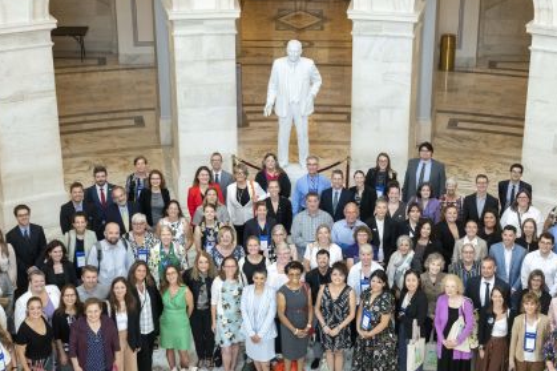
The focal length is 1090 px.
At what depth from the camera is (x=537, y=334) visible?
10105 mm

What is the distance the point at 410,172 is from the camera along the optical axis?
526 inches

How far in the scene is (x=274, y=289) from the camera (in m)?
10.8

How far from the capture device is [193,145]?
1546 cm

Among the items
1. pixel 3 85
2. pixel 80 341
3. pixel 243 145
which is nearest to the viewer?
pixel 80 341

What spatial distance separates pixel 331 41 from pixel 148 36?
4314 millimetres

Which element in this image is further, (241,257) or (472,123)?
(472,123)

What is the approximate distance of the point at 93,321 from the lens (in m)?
10.0

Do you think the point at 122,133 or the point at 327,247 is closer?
the point at 327,247

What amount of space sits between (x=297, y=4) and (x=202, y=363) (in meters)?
17.5

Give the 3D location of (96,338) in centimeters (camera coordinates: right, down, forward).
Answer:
(-167, 140, 1011)

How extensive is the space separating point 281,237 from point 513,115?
981 centimetres

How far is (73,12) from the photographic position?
23342mm

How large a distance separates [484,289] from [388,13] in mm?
5428

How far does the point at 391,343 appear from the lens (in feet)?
35.6

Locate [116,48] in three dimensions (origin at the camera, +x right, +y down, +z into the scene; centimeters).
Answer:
(-337, -286, 2301)

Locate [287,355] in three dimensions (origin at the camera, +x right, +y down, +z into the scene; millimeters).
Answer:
(96, 1733, 11085)

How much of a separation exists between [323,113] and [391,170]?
238 inches

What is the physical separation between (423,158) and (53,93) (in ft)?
16.6

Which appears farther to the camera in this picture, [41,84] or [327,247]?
[41,84]

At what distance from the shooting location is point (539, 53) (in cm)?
1420

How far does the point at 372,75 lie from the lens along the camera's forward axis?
15184 millimetres

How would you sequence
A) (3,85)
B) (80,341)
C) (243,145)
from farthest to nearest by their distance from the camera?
(243,145), (3,85), (80,341)
